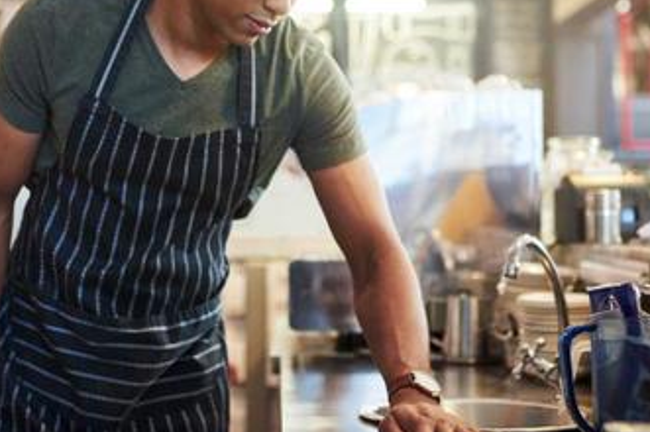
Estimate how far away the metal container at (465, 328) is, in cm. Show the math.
Edges: (468, 292), (462, 365)
Real size ~ 16.1 cm
Size in pixels = sqrt((468 - 462)**2 + (365 - 292)**2) = 73 px
Focal length ~ 1280 px
Depth = focal length * real size / size in pixels = 1280 * 16.1 / 73 = 282.3 cm
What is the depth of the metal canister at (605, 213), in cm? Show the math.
Edges: (602, 187), (602, 245)
Real size ~ 14.5 cm
Size in pixels = 245 - 187 = 58 px
Depth = focal length * real size / size in pixels = 1280 * 14.5 / 58 = 320.0 cm
